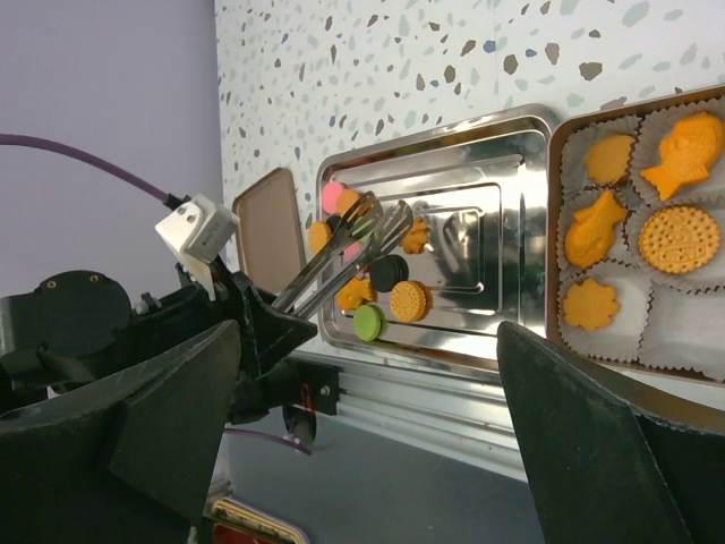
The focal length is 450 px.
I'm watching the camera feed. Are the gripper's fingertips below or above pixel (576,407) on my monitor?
above
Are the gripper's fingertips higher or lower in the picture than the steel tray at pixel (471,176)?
lower
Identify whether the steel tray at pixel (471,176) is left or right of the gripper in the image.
right
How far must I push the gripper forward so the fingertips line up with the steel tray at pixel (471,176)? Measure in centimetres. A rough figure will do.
29cm
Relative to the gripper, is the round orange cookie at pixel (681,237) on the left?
no
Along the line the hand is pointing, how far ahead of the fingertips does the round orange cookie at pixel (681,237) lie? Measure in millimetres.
138mm
